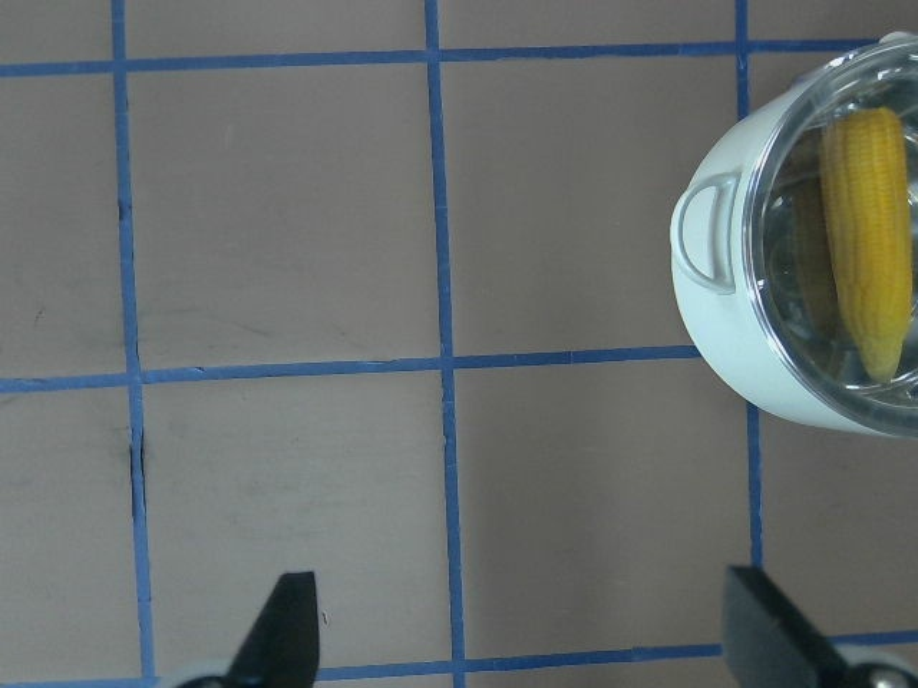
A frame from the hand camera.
which way to nudge the arm for the pot @ (717, 330), left or right
Answer in a sentence. -> Pretty sure it's right.
If the hand keeps moving straight where it points, how far until the fingertips are level with the pot @ (717, 330) (cm)? Tell me briefly. -> About 28.2 centimeters.
